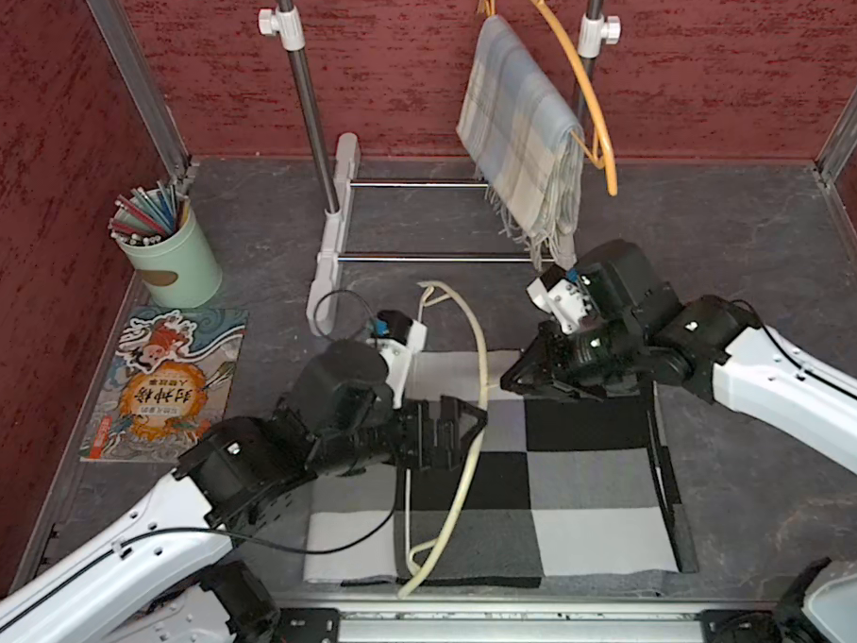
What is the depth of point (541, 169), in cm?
86.9
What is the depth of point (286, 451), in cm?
56.2
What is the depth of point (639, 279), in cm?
62.9
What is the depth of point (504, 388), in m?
0.76
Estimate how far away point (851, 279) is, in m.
1.08
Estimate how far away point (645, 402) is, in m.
0.93
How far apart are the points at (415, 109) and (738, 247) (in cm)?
58.9
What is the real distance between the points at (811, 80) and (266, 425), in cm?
100.9
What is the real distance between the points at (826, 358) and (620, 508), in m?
0.39
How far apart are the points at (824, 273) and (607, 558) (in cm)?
58.3
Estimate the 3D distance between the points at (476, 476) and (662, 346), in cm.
28.0
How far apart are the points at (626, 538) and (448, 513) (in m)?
0.24
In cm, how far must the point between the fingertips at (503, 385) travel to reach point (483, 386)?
2.7
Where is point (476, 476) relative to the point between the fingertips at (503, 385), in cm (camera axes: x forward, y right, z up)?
-2.4, -3.1, -9.3
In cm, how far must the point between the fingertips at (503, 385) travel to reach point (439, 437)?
14.1
